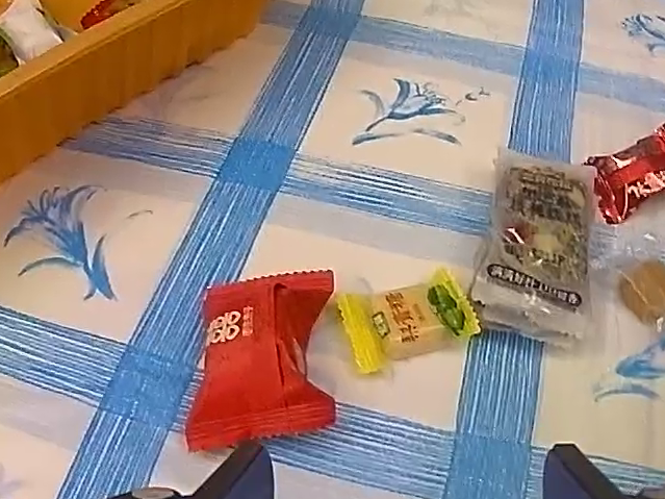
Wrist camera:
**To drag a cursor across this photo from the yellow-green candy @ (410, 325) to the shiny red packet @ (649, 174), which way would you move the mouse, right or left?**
right

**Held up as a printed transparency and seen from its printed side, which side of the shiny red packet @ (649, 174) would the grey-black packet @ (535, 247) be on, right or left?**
left

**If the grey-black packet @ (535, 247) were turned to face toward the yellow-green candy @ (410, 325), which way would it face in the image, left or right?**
left

